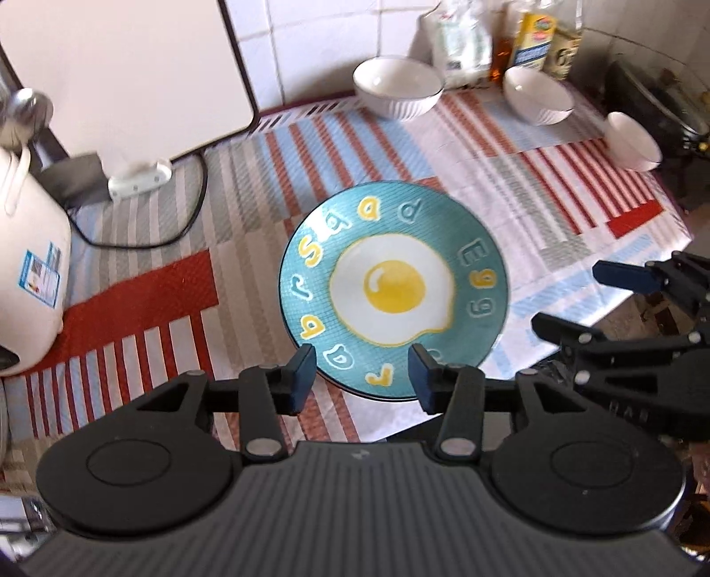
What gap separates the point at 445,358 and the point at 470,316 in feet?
0.147

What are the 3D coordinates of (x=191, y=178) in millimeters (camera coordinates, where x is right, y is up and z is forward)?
(-217, 124, 381)

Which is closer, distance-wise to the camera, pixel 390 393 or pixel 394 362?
pixel 390 393

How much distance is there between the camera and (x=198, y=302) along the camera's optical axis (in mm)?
314

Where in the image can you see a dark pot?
[657,93]

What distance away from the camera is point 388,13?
353 millimetres

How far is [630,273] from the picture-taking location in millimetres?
167

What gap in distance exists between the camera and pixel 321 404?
0.275 metres

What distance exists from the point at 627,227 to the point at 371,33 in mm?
458

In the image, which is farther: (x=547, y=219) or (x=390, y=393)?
(x=547, y=219)

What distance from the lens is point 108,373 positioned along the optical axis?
0.911ft

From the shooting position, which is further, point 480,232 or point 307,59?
point 307,59

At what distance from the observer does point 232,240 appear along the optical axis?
34.3cm

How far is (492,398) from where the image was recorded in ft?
0.285

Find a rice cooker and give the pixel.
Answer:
[27,275]

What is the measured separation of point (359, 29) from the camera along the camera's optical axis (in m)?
0.367

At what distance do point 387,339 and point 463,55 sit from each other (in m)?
0.426

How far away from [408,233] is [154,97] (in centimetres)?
34.1

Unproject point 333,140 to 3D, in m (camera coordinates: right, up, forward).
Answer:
(-0.032, 0.172, 0.402)
